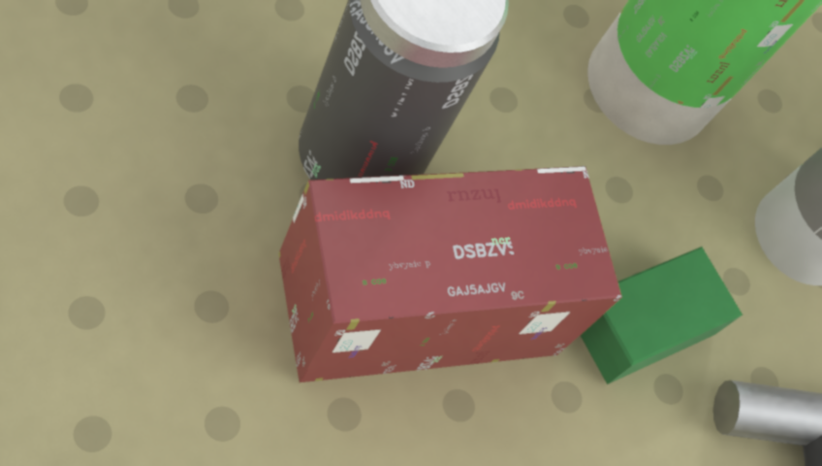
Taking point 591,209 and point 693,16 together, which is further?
point 693,16

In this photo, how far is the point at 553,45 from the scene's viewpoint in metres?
0.667

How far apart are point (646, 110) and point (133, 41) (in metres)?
0.268

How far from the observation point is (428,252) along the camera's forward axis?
500 mm

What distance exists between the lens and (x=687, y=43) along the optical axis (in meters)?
0.582

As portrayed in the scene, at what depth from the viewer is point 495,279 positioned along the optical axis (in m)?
0.504

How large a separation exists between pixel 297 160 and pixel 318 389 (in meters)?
0.119

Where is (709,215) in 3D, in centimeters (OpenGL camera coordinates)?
(16.2, 1.0, -64.5)

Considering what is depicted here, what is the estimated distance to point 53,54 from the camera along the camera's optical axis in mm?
581

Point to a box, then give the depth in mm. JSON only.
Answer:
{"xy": [443, 270], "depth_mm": 499}

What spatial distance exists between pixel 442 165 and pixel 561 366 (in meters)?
0.119

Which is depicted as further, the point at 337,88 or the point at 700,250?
the point at 700,250

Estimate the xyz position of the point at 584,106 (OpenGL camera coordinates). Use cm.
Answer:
(9.5, 7.0, -65.4)

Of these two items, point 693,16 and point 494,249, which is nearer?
point 494,249

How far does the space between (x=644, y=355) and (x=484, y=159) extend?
13.4cm

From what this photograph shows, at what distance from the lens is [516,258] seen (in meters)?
0.510

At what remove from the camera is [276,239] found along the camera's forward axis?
22.47 inches

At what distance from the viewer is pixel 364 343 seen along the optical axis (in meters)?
0.507
